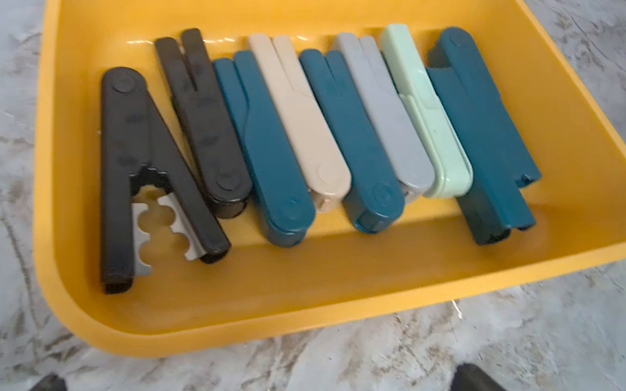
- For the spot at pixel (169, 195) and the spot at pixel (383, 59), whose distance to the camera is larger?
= spot at pixel (383, 59)
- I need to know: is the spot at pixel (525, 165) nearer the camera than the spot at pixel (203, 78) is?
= No
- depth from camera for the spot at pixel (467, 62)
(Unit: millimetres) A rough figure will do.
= 329
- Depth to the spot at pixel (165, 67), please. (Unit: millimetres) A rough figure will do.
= 250
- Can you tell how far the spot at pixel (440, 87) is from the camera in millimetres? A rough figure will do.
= 308
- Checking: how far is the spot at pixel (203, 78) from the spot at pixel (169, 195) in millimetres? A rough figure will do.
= 82
